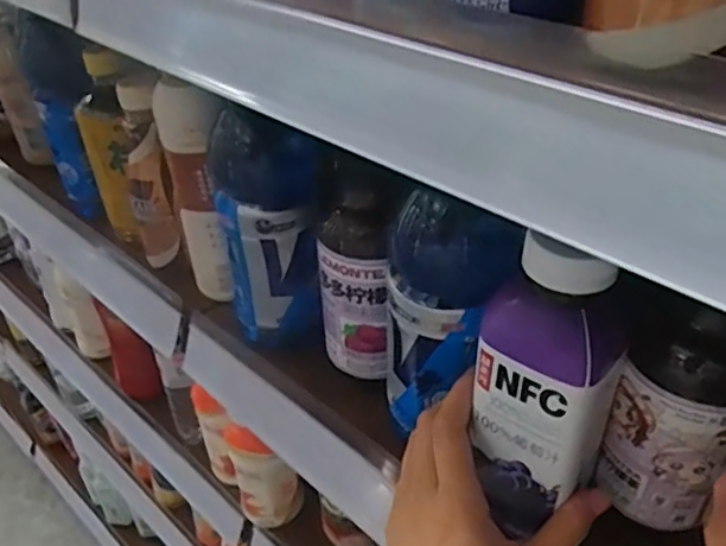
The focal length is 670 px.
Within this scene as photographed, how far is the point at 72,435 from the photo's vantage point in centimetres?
149.8

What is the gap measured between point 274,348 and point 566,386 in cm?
27.6

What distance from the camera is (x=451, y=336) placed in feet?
1.15

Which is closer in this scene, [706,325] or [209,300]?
[706,325]

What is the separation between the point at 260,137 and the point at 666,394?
0.27 m

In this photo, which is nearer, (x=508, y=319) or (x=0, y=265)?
(x=508, y=319)

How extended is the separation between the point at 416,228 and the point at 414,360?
7.7cm

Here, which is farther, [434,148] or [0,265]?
[0,265]

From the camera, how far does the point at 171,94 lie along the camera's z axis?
454mm

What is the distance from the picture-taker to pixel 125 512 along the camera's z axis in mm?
1458

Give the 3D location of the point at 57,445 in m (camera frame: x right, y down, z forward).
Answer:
(-0.771, 0.436, 1.683)

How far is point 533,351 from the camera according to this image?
0.30 m

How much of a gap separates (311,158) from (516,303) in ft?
0.57

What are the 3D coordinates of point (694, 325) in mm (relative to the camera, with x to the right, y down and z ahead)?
(152, 24, 305)

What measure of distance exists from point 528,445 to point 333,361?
6.81 inches

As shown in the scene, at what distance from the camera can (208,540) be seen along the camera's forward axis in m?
1.03

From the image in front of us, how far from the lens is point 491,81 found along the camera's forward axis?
0.626ft

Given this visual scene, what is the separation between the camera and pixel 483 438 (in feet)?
1.10

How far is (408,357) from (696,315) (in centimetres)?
14.7

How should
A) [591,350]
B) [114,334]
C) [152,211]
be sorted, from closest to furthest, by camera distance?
1. [591,350]
2. [152,211]
3. [114,334]

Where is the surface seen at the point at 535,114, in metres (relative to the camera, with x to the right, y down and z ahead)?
(0.049, -0.045, 0.188)

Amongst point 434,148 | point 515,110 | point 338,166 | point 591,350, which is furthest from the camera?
point 338,166

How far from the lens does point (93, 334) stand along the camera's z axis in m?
0.94
